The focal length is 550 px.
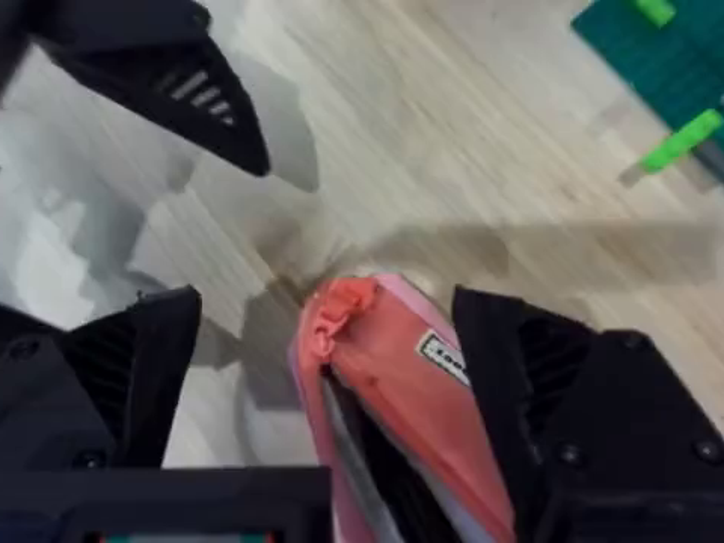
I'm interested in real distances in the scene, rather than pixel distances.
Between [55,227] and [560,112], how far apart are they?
0.296 m

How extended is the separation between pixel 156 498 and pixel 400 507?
0.426 ft

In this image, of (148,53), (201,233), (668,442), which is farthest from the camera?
(201,233)

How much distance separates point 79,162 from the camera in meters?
0.324

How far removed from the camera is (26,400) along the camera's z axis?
0.115 m

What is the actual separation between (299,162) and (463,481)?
187 mm

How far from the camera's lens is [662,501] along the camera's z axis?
101 mm

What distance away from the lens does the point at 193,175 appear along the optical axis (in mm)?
314

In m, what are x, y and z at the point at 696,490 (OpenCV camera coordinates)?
(0.059, 0.039, 0.102)

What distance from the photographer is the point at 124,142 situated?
1.050 feet

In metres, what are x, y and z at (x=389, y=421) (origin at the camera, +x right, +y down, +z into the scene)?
(0.010, 0.054, 0.202)

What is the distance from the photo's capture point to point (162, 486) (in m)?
0.095

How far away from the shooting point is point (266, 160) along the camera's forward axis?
230mm

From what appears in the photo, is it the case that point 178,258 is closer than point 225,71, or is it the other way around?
point 225,71

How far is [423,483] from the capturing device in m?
0.202

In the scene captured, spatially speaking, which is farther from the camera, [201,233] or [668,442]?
[201,233]

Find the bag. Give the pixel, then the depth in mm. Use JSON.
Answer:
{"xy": [361, 362], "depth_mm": 210}

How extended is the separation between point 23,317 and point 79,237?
13.3 centimetres
